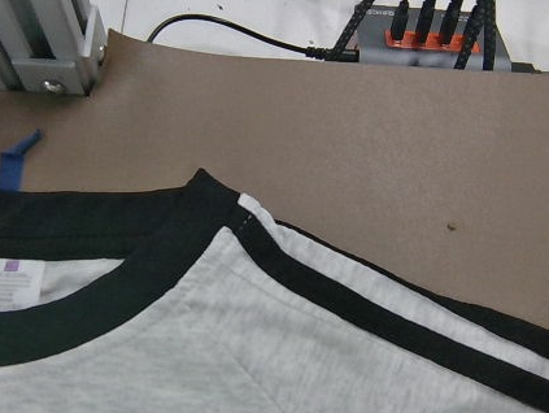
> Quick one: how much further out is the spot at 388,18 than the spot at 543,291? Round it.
That's about 15 cm.
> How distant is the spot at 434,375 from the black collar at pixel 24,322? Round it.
15 cm
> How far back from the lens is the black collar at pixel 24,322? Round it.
Around 22 cm.
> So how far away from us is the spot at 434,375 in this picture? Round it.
23 cm or so.
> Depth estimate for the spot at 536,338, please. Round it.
24 cm or so.
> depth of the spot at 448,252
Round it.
About 25 cm.
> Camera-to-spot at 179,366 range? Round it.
Depth: 22 cm.
